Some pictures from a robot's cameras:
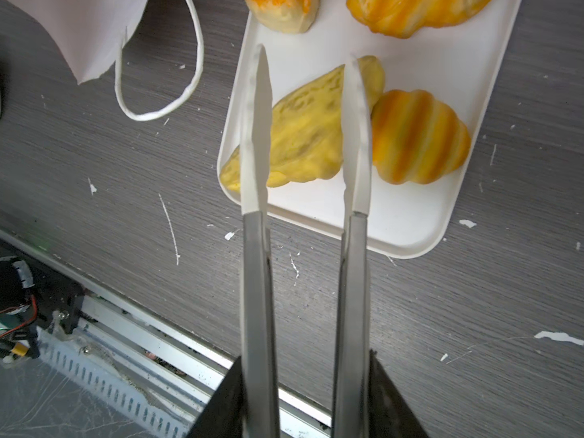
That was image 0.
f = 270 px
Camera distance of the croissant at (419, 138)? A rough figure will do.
I'd say 0.19 meters.
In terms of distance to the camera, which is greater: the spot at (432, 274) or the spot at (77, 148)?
The spot at (77, 148) is deeper.
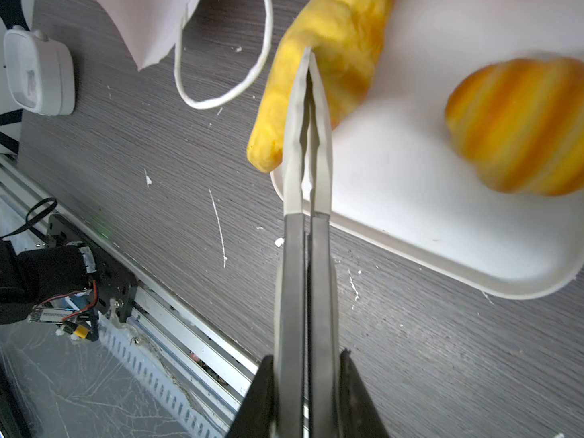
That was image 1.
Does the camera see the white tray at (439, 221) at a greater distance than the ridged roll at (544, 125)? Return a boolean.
true
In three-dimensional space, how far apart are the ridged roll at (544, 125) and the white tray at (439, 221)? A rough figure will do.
Around 0.08 meters, point to point.
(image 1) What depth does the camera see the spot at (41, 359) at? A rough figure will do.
I'd say 0.48 meters.
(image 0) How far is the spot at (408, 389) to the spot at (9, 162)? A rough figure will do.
0.55 meters or so.
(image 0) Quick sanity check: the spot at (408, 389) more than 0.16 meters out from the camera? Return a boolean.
true
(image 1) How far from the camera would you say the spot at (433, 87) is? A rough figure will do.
Around 0.18 meters.
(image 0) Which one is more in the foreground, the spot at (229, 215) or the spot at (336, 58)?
The spot at (336, 58) is in front.
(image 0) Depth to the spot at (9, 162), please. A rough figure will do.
Its depth is about 0.38 meters.
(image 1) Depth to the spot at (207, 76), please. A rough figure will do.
Looks like 0.28 meters.
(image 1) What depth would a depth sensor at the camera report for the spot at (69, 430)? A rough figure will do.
Close to 0.45 meters.
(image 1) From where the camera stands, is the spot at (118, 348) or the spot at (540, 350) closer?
The nearer one is the spot at (540, 350).
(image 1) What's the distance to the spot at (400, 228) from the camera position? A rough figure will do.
It's about 0.20 meters away.
